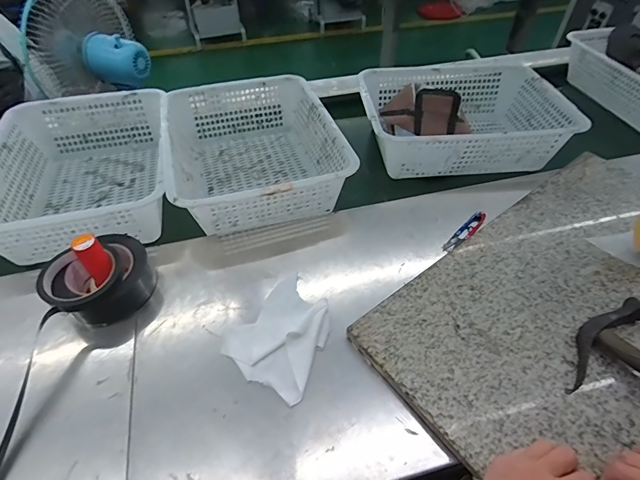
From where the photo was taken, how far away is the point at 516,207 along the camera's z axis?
0.639 m

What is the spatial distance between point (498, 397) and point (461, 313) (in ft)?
0.354

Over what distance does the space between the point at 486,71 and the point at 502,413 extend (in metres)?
0.783

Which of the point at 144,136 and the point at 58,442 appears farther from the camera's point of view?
the point at 144,136

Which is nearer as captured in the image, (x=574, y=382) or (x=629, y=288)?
(x=574, y=382)

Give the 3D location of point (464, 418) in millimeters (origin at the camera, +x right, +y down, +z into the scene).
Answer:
(157, 195, 425)

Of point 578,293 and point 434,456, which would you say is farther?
point 578,293

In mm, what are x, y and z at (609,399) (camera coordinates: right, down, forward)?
(328, 180, 440)

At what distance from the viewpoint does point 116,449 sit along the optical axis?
42.7 cm

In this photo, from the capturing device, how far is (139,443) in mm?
432

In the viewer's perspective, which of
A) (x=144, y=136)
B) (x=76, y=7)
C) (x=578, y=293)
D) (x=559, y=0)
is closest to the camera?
(x=578, y=293)

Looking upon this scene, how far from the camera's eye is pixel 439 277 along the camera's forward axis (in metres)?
0.546

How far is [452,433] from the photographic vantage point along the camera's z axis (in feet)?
1.357

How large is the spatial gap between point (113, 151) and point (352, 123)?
0.526m

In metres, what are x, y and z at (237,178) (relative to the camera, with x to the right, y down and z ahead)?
(-0.166, -0.123, 0.779)

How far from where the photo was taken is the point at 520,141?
0.702 m

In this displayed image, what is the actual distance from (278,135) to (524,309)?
0.625 metres

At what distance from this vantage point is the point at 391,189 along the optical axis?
0.768 meters

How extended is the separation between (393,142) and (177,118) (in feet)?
1.499

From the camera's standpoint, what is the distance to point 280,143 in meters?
0.870

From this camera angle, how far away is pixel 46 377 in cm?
47.7

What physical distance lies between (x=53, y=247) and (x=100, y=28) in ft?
2.545

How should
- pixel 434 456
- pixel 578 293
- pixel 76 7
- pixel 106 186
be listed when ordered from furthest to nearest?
pixel 76 7
pixel 106 186
pixel 578 293
pixel 434 456
